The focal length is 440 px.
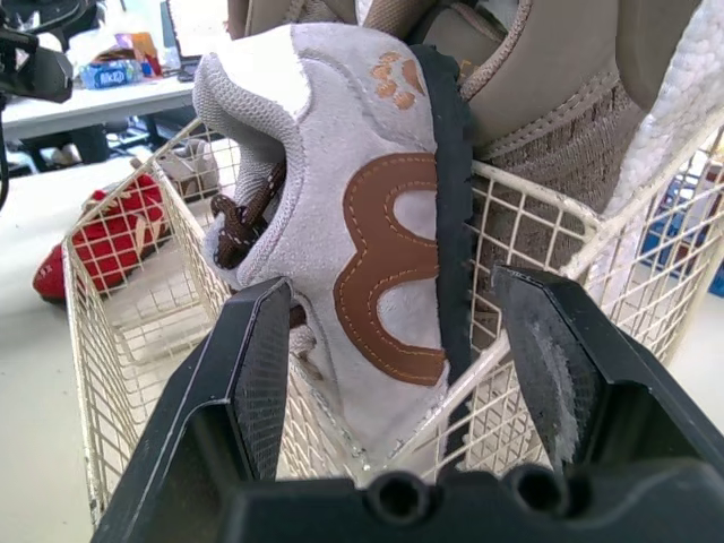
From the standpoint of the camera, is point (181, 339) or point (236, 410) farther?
point (181, 339)

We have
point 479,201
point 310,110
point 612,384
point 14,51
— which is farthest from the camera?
point 14,51

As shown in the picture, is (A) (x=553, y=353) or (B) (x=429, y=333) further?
(B) (x=429, y=333)

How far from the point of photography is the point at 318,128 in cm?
11.1

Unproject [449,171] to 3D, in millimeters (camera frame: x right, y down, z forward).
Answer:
(24, -30, 129)

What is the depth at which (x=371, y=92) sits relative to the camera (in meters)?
0.120

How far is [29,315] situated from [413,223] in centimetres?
39.2

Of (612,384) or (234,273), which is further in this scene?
(234,273)

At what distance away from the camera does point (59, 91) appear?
0.807ft

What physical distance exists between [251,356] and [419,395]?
0.072 meters

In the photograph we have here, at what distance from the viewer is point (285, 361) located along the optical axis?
0.307 ft

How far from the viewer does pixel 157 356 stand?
0.329m

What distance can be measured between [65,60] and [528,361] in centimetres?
29.1

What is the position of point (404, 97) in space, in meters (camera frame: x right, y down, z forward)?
(0.011, -0.049, 0.124)

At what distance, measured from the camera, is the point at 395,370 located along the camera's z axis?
12.8 centimetres

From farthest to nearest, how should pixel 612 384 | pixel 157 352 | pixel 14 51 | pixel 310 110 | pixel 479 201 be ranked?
1. pixel 157 352
2. pixel 14 51
3. pixel 479 201
4. pixel 310 110
5. pixel 612 384

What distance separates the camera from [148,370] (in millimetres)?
318

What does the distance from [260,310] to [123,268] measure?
0.369 meters

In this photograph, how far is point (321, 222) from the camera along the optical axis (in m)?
0.113

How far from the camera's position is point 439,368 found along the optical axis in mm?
134

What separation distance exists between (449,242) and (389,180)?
27 mm

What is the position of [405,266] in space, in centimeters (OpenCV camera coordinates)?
(1.1, -0.2, 12.5)
